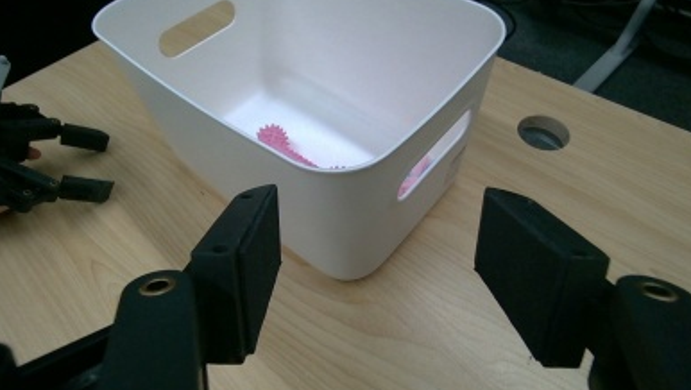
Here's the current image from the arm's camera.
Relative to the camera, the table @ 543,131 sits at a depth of 41.0 cm.
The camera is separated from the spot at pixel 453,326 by 28.0 cm.
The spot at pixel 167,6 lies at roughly 32.3 cm from the camera.
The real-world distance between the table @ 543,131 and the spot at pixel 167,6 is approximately 37.8 cm.
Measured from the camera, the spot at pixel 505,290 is 9.3 cm away.
